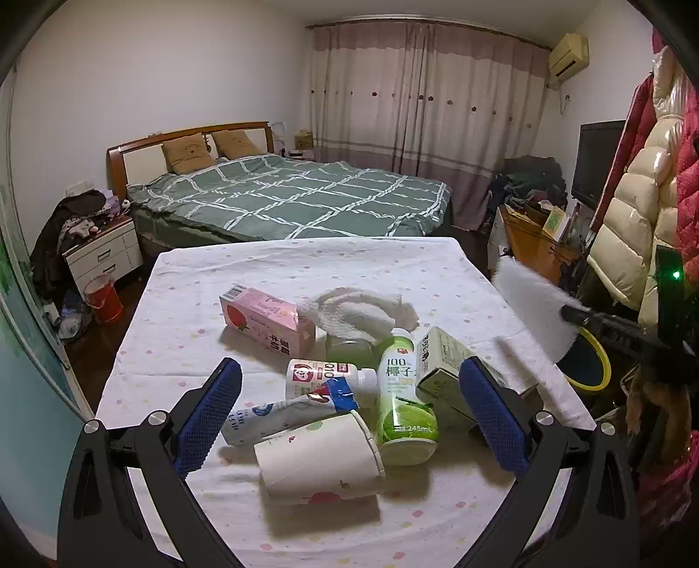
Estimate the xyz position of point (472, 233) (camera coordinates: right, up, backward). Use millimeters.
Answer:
(1434, 617, -2780)

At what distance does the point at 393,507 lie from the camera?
16.9 cm

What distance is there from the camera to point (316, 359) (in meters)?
0.30

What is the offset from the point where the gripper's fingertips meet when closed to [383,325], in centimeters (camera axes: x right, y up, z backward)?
(4.0, -0.6, -15.6)

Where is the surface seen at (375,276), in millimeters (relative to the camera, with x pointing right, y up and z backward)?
(50, 21, -469)

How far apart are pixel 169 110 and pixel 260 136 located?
119.2cm

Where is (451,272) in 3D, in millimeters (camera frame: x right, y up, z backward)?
(204, 31, -498)

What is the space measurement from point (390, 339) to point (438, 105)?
121.54 inches

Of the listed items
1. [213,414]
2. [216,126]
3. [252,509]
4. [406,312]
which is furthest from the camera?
[216,126]

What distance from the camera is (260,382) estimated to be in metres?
0.27

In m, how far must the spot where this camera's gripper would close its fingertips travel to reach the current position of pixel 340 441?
0.09

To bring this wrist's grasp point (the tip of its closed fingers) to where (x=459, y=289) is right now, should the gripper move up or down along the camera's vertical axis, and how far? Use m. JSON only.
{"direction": "up", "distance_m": 0.032}

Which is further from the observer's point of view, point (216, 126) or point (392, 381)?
point (216, 126)

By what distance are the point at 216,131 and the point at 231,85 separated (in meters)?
0.57

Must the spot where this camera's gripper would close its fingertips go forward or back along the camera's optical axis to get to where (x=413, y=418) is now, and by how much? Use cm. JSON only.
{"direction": "forward", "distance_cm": 6.2}

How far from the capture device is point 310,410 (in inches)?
7.54

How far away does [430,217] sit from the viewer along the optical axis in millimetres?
1323

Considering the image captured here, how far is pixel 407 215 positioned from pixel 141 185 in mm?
1940

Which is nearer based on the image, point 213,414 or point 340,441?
point 213,414

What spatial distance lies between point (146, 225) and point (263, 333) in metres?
1.67

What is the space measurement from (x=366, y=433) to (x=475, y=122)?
10.345ft

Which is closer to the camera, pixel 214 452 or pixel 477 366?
pixel 477 366

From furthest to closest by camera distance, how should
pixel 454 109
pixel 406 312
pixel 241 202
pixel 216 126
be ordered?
1. pixel 454 109
2. pixel 216 126
3. pixel 241 202
4. pixel 406 312

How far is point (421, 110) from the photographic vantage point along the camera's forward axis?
2464 mm

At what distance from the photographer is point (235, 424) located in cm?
18.5

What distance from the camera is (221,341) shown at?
314 mm

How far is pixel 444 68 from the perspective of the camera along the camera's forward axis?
81.81 inches
